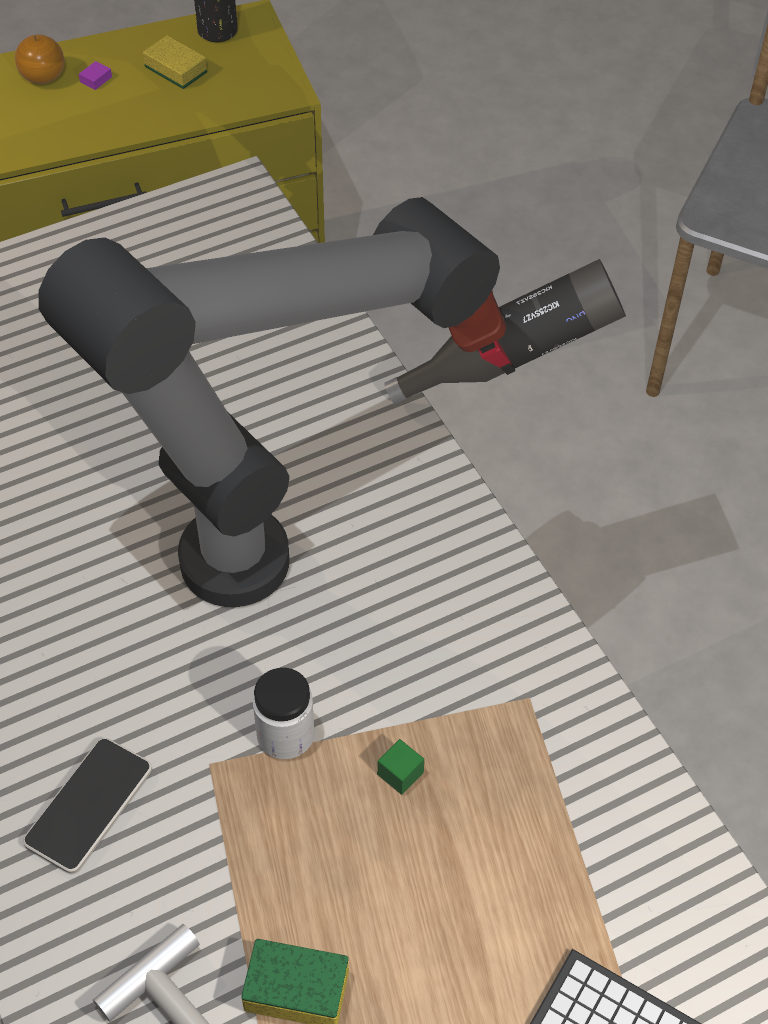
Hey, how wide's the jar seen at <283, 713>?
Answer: 0.06 m
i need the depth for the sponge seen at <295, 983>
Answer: 1.47 m
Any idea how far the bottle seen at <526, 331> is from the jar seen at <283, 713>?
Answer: 0.57 m
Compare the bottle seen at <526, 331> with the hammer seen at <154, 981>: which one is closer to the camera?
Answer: the hammer
